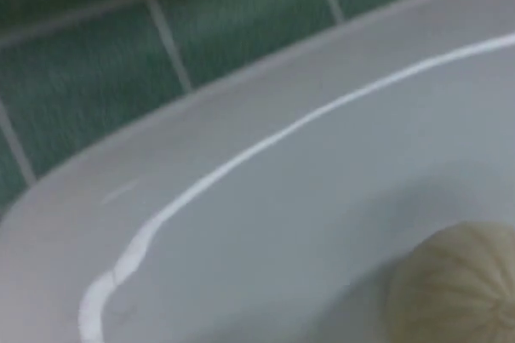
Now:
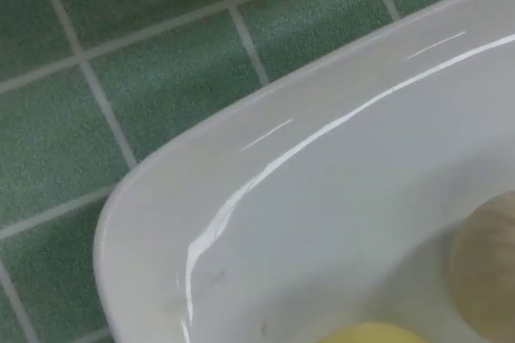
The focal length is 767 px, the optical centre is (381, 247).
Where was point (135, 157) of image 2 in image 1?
[34, 174]
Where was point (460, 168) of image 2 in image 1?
[404, 194]
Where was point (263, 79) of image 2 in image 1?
[185, 84]
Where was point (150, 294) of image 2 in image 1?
[45, 334]
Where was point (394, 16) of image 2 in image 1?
[338, 17]
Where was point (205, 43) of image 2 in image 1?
[120, 44]
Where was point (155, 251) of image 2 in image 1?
[53, 285]
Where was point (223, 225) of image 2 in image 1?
[135, 254]
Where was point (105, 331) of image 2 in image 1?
out of view
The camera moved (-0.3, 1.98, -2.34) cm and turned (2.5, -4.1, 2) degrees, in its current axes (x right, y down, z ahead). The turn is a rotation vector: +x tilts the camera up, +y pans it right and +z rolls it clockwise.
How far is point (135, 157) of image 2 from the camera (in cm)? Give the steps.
Same point in image 1: (34, 174)
Lens distortion: small
With the camera's turn undone = (34, 174) rotated by (-2.5, 4.1, -2) degrees = (97, 220)
Parallax in y = 220 - 157 = 63 px
Pixels from centre = 220 - 247 = -27 px
Depth = (focal length × move down - pixels from centre × move ahead) / parallax = (767 × 1.98 - (-27) × (-2.34)) / 63 = (1518.66 - 63.18) / 63 = 1455.48 / 63 = 23.1 cm
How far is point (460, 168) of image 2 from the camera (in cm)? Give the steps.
Same point in image 1: (404, 194)
Lens distortion: small
With the camera's turn undone = (404, 194) rotated by (-2.5, 4.1, -2) degrees = (458, 226)
Parallax in y = 226 - 168 = 58 px
Pixels from centre = 226 - 247 = -21 px
Depth = (focal length × move down - pixels from centre × move ahead) / parallax = (767 × 1.98 - (-21) × (-2.34)) / 58 = (1518.66 - 49.14) / 58 = 1469.52 / 58 = 25.3 cm
